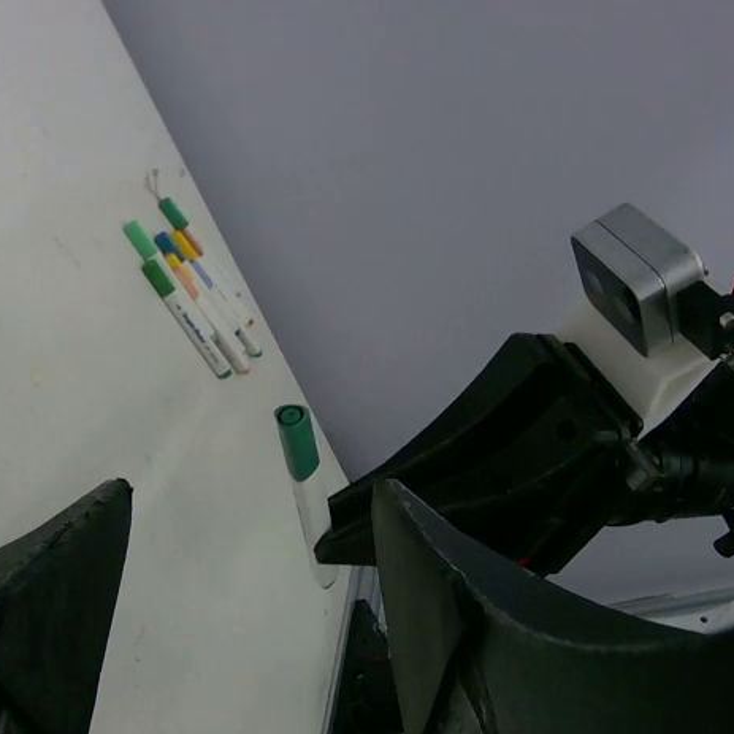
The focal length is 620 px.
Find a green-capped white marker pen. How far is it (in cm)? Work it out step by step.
Pixel: (197, 328)
Opposite edges: (147, 259), (229, 374)
Size in pixels = sqrt((229 - 147)**2 + (374 - 259)**2) = 141 px
Physical size ~ 12.2 cm
Distance = focal length * physical size / size in pixels = 620 * 12.2 / 141 = 53.6 cm
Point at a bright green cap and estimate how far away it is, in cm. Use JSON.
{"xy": [133, 230], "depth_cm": 49.3}
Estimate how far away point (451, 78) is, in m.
0.595
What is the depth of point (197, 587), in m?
0.424
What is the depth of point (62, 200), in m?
0.431
